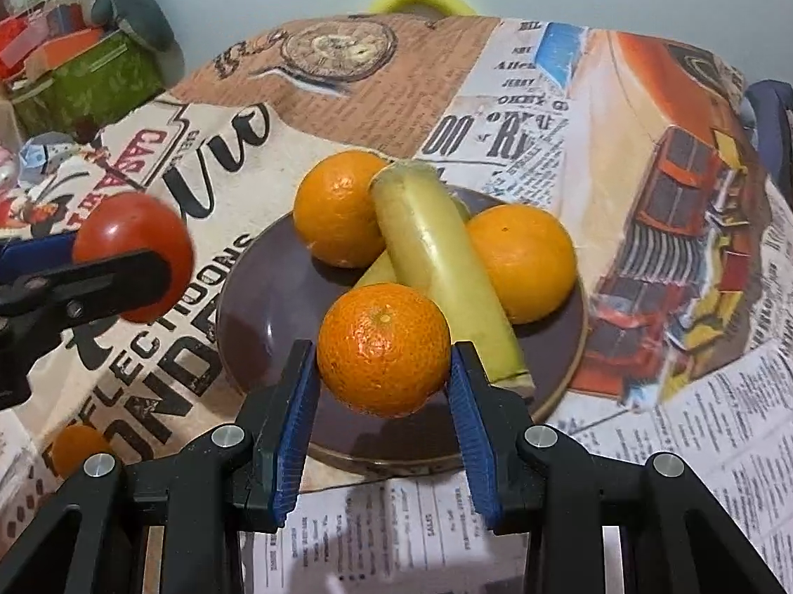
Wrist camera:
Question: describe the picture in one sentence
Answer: A black gripper holds an orange over a dark plate of fruit and a pale green cylindrical item, on a newspaper-print cloth, with another gripper holding a round red item at the left.

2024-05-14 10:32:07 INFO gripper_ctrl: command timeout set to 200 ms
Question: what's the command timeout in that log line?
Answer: 200 ms

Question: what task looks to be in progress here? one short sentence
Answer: Picking up or placing an orange at the plate.

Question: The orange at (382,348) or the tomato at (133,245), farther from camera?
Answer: I think the tomato.

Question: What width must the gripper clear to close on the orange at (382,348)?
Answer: Approximately 3.5 cm.

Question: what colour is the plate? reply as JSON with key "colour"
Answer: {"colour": "dark purple-brown"}

